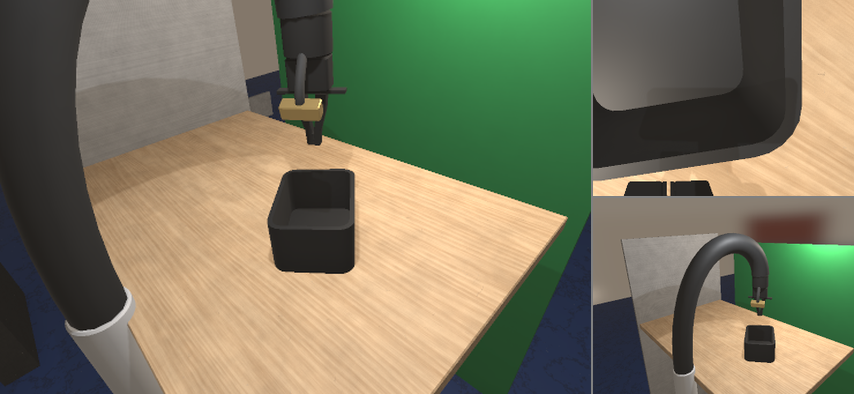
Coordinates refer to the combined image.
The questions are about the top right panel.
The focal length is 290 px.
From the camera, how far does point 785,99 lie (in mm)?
149

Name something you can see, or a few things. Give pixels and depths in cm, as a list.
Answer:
- bin [648,45]: 20.9 cm

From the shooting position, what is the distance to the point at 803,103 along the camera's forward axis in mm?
251

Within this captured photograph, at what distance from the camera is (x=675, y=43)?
21.2 cm

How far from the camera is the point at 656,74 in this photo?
21.7cm

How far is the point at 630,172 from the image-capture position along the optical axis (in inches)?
5.74

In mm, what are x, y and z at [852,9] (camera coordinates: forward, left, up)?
(233, -90, 63)

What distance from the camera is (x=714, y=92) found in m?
0.23

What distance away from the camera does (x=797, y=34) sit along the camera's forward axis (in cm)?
13.9

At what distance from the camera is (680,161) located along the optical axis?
0.15 metres
